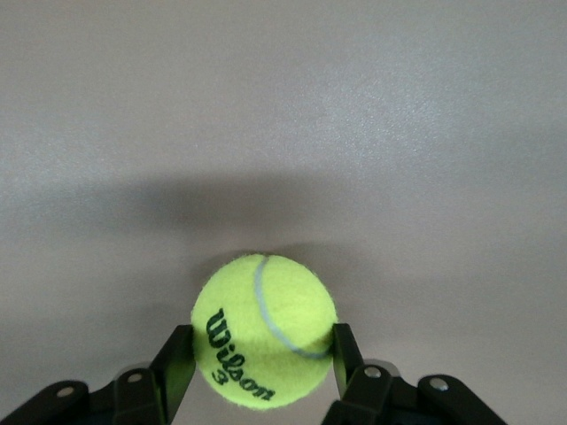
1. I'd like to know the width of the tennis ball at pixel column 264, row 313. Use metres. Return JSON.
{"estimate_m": 0.060}
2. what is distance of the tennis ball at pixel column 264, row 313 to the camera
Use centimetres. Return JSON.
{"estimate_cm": 13.2}
